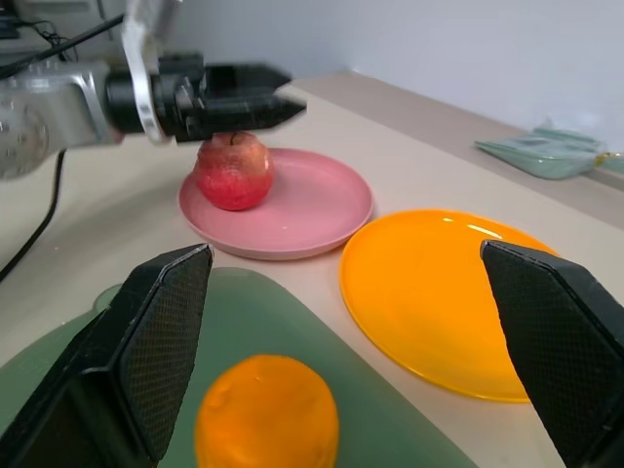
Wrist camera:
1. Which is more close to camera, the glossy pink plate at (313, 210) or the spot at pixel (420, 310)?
The spot at pixel (420, 310)
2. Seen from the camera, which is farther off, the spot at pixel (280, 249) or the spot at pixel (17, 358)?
The spot at pixel (280, 249)
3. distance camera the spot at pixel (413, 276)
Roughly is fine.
322 millimeters
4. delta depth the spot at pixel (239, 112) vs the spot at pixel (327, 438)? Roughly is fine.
101 millimeters
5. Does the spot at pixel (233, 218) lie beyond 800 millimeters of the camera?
No
